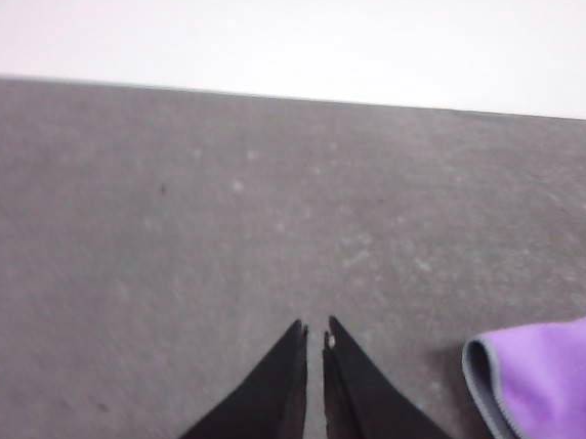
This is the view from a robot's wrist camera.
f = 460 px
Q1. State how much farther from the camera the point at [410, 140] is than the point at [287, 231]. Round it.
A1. about 8 in

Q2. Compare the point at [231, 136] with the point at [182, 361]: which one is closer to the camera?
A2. the point at [182, 361]

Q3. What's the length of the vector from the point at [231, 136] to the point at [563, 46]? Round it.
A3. about 22 in

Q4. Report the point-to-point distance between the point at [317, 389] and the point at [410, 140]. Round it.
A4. about 18 in

